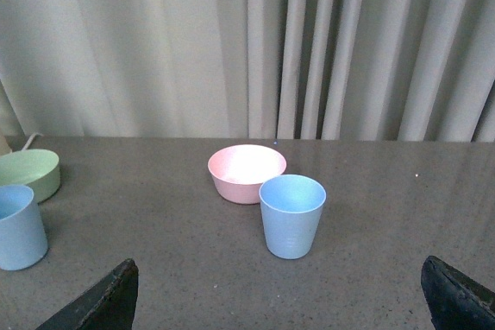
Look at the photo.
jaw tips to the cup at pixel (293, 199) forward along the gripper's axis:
29.6 cm
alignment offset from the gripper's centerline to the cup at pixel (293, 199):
Right by 4.6 cm / down by 15.9 cm
